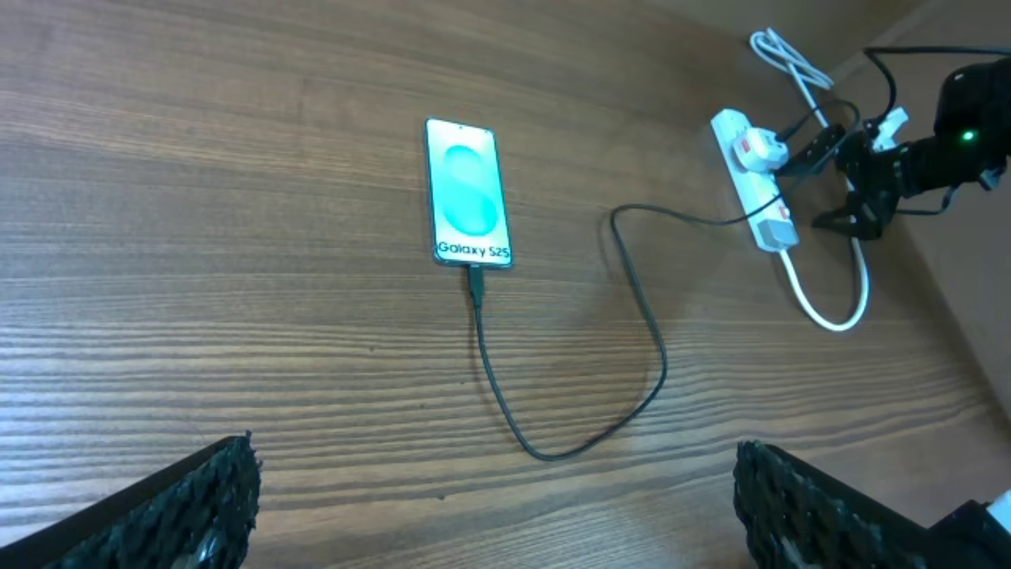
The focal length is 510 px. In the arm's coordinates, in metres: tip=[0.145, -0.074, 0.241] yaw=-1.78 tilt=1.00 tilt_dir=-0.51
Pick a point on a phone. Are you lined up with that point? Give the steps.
Phone: pixel (471, 242)
Where the gripper would land, going straight down: (317, 521)
Error right in the image: about 0.086 m
Error up in the image: about 0.216 m
Image right, in the arm's axes = (cos(yaw), sin(yaw)) = (cos(-1.78), sin(-1.78)) = (-0.208, -0.978)
Image up, in the arm's axes = (-sin(yaw), cos(yaw)) = (0.978, -0.208)
Move = error right * image right + error up * image up = 0.086 * (-0.208, -0.978) + 0.216 * (0.978, -0.208) = (0.193, -0.129) m
New position = tip + move = (0.145, -0.074) + (0.193, -0.129) = (0.338, -0.203) m
Distance to move = sqrt(0.193^2 + (-0.129)^2) = 0.232 m
Lined up (within 0.02 m)? 0.232 >= 0.02, so no
